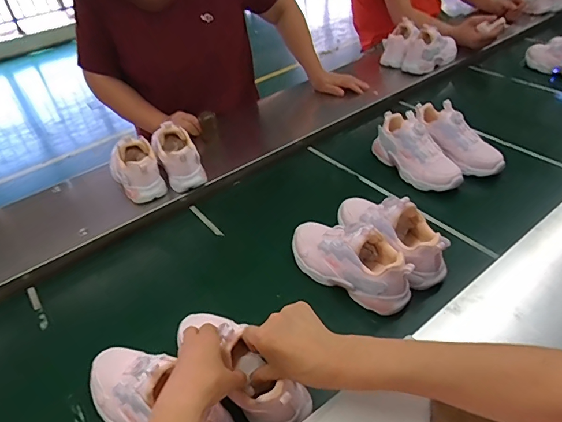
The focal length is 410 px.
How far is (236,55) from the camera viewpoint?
996 millimetres

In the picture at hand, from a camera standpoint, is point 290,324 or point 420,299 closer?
point 290,324

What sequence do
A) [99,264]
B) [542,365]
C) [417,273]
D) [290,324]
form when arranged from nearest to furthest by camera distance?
1. [542,365]
2. [290,324]
3. [417,273]
4. [99,264]

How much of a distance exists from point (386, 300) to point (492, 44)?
1055 millimetres

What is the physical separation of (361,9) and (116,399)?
159.8 cm

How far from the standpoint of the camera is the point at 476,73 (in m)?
1.23

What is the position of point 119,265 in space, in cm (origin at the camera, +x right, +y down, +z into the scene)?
(-32.3, 10.8, 83.3)

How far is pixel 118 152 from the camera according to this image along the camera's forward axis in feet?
2.67

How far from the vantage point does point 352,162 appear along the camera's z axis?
2.994 feet

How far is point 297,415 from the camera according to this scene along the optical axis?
0.48 meters

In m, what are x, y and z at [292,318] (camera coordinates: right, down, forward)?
(0.012, 0.113, 0.437)

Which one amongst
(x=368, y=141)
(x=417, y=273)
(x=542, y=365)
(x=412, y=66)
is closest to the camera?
(x=542, y=365)

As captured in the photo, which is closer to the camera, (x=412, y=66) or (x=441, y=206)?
(x=441, y=206)

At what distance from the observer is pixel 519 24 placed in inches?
55.35

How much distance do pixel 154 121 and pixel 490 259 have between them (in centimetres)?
80.3

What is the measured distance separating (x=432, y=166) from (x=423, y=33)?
1.852ft

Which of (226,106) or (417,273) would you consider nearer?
(417,273)

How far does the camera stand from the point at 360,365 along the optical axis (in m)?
0.40

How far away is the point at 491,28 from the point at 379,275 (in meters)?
1.02

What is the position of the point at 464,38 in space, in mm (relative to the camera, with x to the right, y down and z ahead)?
(572, -538, 1295)

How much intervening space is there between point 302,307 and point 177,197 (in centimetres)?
51.2

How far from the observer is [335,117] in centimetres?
119.2

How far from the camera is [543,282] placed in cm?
60.1
